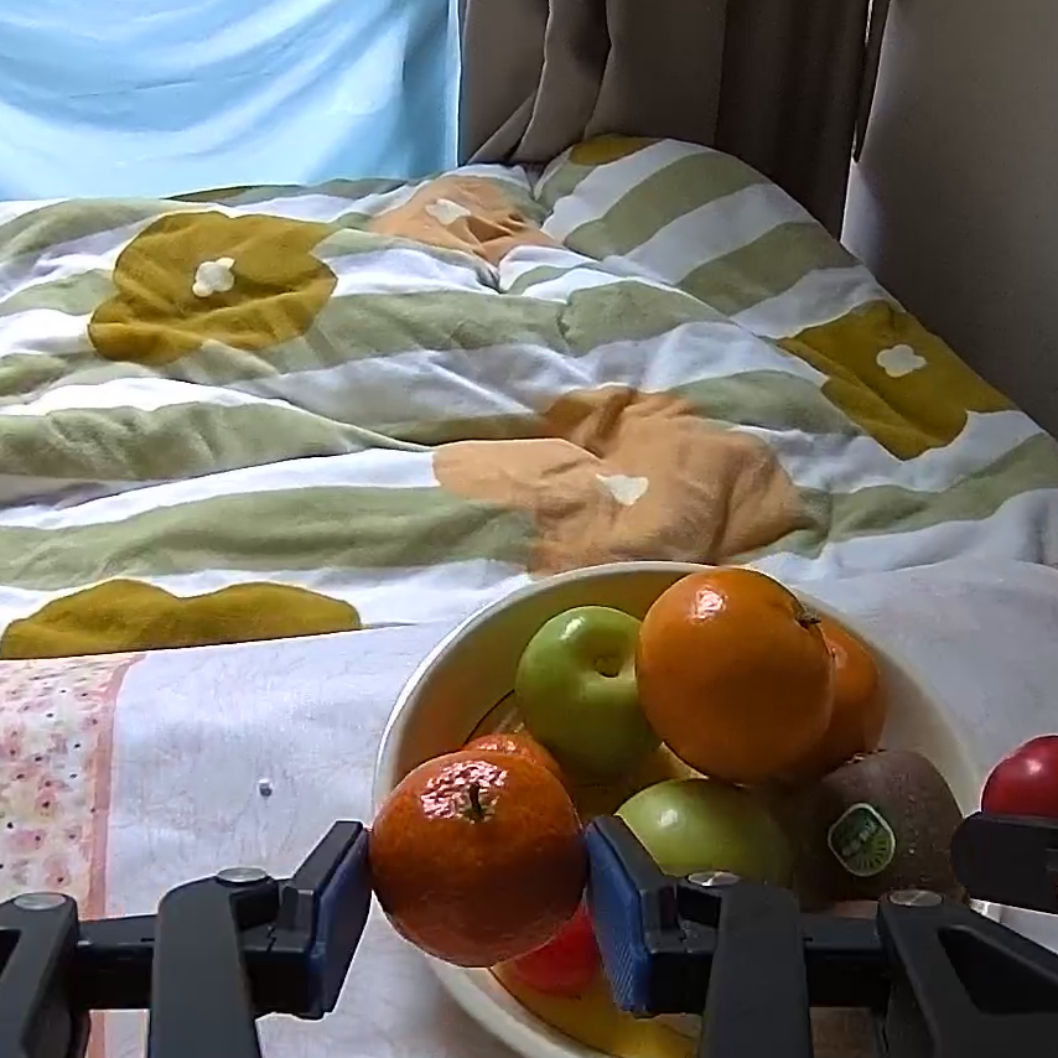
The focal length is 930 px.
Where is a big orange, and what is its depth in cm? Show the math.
Pixel: (731, 653)
Opposite edges: (734, 569), (734, 782)
Apparent span = 782 - 569 = 213 px
Actual span: about 5.7 cm
Depth = focal length * actual span / apparent span = 930 * 5.7 / 213 = 24.9 cm
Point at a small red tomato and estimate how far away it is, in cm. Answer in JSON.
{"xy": [1048, 777], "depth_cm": 16.4}
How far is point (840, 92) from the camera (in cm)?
112.5
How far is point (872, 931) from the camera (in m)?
0.094
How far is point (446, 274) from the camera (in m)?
0.831
